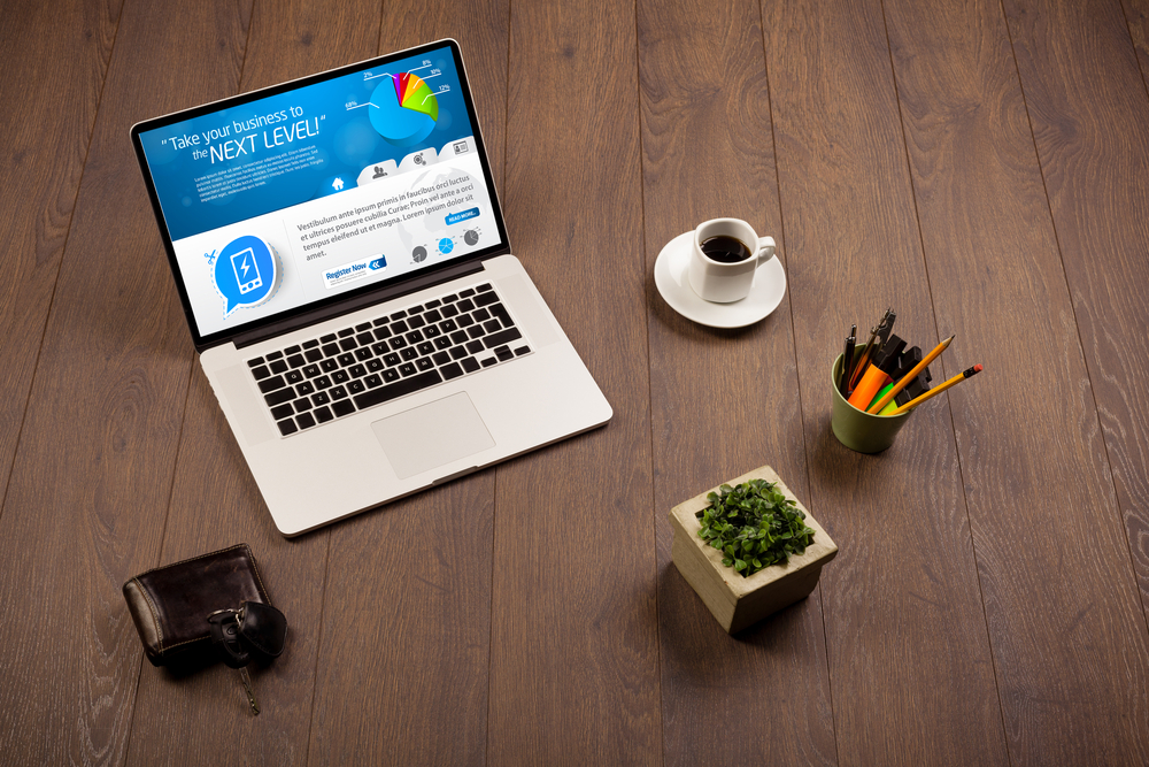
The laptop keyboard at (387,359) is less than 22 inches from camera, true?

no

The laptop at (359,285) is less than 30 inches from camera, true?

no

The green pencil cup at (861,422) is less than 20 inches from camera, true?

no

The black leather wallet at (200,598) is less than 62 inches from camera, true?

yes

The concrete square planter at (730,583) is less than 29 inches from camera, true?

no

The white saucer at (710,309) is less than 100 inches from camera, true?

yes

